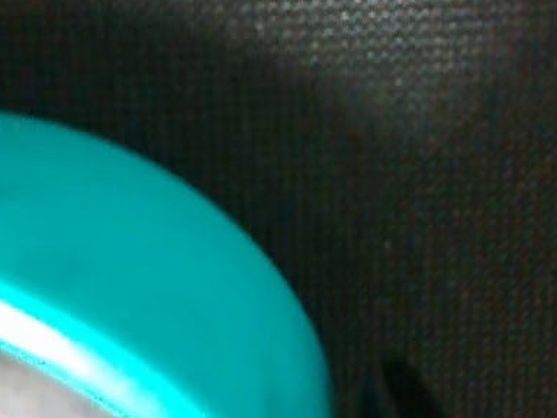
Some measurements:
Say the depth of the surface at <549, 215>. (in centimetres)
About 13.1 centimeters.
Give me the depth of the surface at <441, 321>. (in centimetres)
About 13.6 centimeters.
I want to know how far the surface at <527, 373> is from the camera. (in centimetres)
About 13.8 centimeters.
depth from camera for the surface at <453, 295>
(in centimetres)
About 13.5 centimeters.
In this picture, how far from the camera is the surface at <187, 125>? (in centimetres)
About 12.7 centimeters.
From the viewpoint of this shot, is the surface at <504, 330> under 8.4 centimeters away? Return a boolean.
False
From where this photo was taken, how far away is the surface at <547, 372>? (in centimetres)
About 13.8 centimeters.
